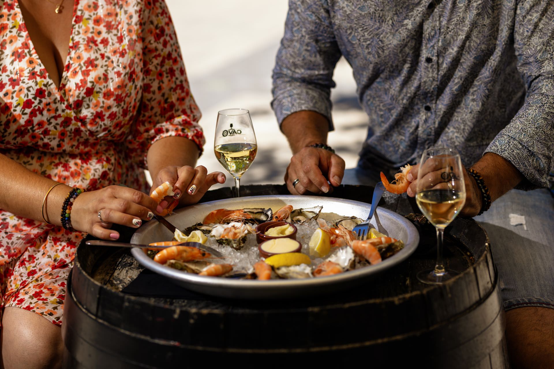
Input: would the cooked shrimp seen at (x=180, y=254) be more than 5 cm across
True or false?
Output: False
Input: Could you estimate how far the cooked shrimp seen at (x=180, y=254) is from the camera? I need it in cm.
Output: 105.6 cm
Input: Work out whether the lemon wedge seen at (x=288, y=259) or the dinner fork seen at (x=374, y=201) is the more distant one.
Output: The dinner fork
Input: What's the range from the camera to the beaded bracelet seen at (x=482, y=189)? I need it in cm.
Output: 130.1 cm
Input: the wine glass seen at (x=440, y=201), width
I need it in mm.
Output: 70 mm
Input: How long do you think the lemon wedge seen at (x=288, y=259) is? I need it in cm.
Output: 6.0 cm
